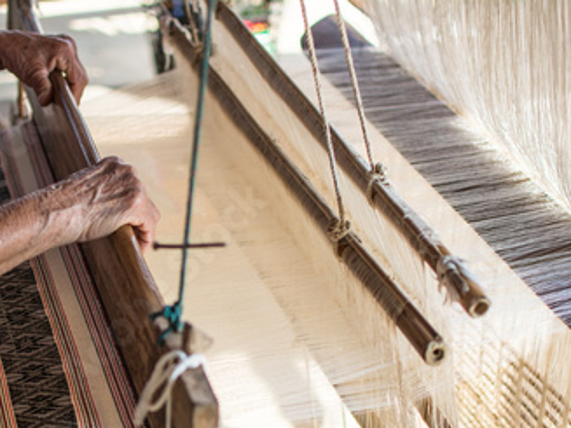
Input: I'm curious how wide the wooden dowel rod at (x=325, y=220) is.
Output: 0.03 m.
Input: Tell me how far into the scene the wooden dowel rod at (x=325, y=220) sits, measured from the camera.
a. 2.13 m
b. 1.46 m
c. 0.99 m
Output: a
